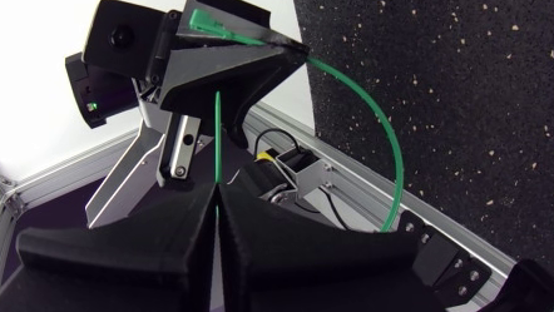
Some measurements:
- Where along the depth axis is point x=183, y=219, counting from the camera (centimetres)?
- 6.5 centimetres
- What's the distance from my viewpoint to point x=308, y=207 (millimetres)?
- 703 millimetres
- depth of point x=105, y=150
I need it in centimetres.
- 65.4 centimetres
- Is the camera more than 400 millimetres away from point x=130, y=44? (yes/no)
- no
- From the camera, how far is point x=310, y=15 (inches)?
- 14.5 inches
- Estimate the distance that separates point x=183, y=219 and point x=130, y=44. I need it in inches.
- 6.3 inches
